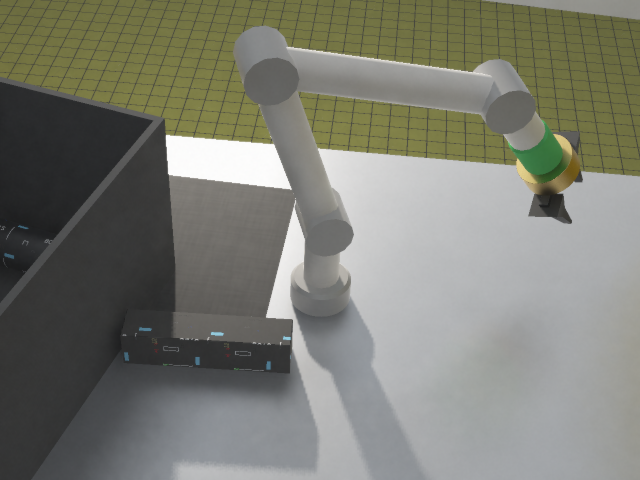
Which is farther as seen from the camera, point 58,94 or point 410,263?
point 410,263

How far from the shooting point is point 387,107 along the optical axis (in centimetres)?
310.6

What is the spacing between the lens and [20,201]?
4.238 ft

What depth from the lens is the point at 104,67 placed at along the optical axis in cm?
320.8

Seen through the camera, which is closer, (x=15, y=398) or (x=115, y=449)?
(x=15, y=398)

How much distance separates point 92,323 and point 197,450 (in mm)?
167

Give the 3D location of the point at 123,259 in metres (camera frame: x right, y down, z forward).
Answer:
(-0.206, 0.020, 1.131)

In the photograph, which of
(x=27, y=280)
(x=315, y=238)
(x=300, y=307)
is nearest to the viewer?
(x=27, y=280)

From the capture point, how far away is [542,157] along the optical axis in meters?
1.147

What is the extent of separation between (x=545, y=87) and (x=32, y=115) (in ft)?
7.451

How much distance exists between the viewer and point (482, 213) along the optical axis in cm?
138.3

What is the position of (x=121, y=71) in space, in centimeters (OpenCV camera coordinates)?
(-58.7, -49.8, 319.6)

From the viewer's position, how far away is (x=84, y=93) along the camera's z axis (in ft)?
10.184

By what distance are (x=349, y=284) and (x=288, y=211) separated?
0.594 ft

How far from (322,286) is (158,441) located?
256 millimetres

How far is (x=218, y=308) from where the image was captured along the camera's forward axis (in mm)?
1239

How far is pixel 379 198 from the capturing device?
1.398m
